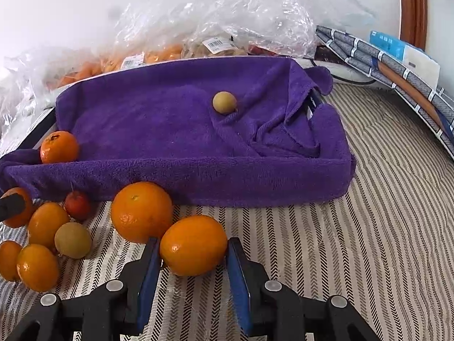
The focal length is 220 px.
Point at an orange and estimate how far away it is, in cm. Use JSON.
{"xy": [142, 210], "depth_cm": 12.7}
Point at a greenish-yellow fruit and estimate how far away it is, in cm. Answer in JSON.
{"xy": [73, 241], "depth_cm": 12.9}
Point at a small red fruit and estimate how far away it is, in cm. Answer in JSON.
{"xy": [77, 205], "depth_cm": 15.7}
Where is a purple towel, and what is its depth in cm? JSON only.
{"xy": [144, 123], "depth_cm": 23.4}
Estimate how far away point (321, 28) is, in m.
0.238
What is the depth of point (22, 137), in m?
0.314
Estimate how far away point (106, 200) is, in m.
0.168
